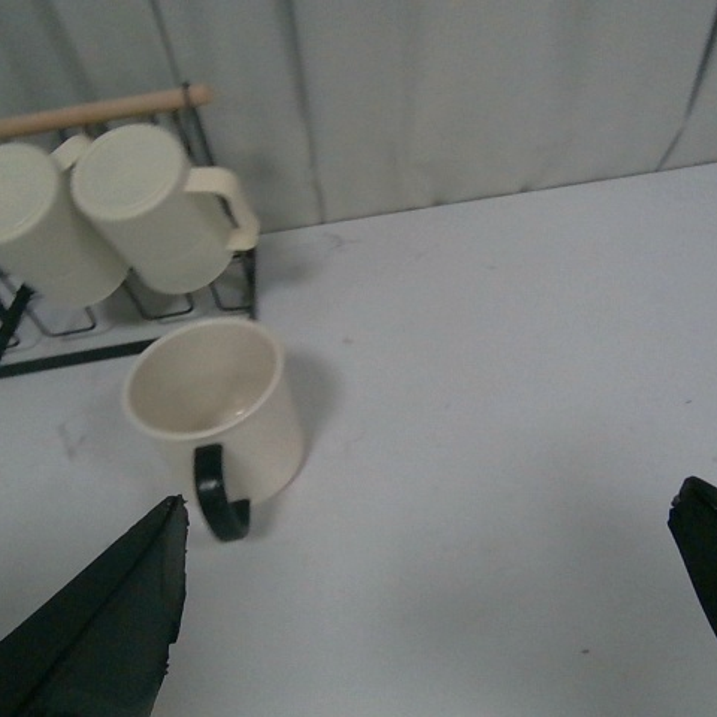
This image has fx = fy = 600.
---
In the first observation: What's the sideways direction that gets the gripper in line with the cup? left
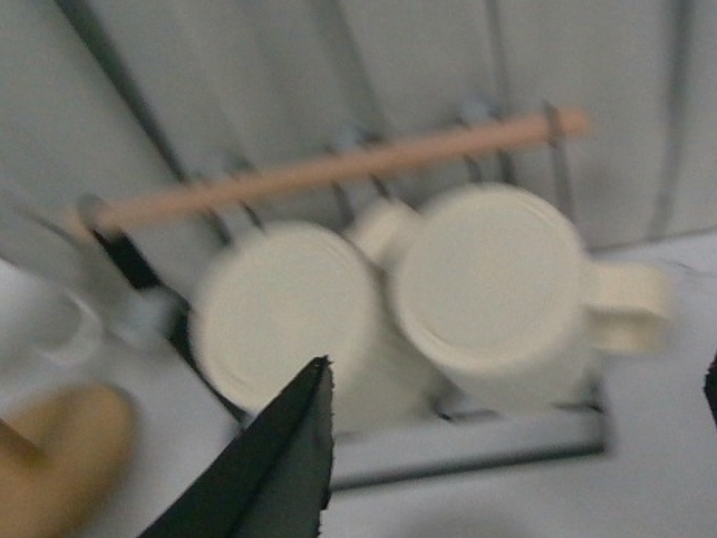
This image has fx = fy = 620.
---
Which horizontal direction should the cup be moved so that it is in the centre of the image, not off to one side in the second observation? left
